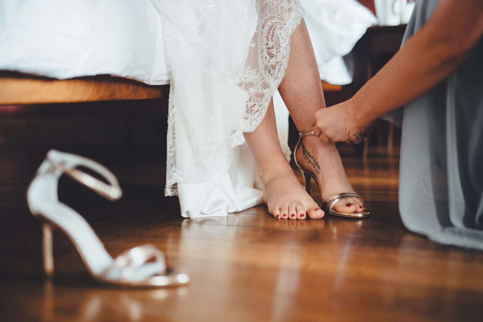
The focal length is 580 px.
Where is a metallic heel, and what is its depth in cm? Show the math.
Location: (333, 198)
Opposite edges: (294, 148), (351, 217)
Span in pixels = √((351 − 294)² + (217 − 148)²) = 89 px
Real span ≈ 16.6 cm
Depth = focal length × real span ÷ span in pixels = 580 × 16.6 ÷ 89 = 108.2 cm
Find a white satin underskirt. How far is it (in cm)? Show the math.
Location: (232, 179)
Opposite edges: (191, 218), (287, 124)
Span in pixels = √((287 − 191)² + (218 − 124)²) = 134 px
Real span ≈ 26.6 cm
Depth = focal length × real span ÷ span in pixels = 580 × 26.6 ÷ 134 = 115.1 cm
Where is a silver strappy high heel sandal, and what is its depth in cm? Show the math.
Location: (83, 235)
Opposite edges: (37, 171), (151, 287)
Span in pixels = √((151 − 37)² + (287 − 171)²) = 163 px
Real span ≈ 21.1 cm
Depth = focal length × real span ÷ span in pixels = 580 × 21.1 ÷ 163 = 75.1 cm
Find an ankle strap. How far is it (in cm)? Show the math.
Location: (86, 178)
Opposite edges: (48, 152), (121, 193)
Span in pixels = √((121 − 48)² + (193 − 152)²) = 84 px
Real span ≈ 10.7 cm
Depth = focal length × real span ÷ span in pixels = 580 × 10.7 ÷ 84 = 73.9 cm
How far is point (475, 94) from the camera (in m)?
0.920
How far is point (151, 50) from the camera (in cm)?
112.4
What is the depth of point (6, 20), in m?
0.918
